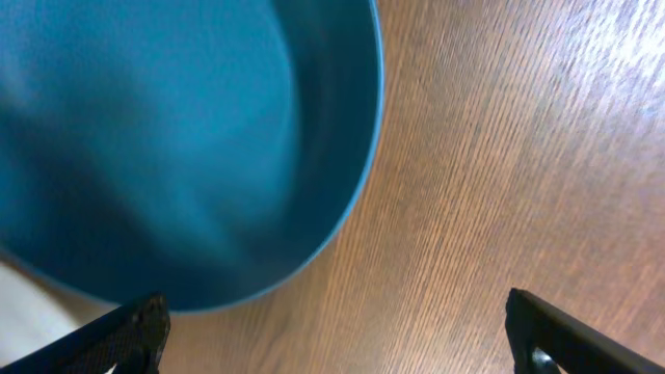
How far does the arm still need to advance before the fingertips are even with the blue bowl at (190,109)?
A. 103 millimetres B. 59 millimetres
A. 103 millimetres
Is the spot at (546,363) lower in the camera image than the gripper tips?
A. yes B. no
A. yes
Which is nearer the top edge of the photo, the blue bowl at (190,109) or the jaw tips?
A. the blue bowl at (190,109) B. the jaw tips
A. the blue bowl at (190,109)
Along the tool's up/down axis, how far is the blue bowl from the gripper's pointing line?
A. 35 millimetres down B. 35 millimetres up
B. 35 millimetres up
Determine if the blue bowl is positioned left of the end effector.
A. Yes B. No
A. Yes
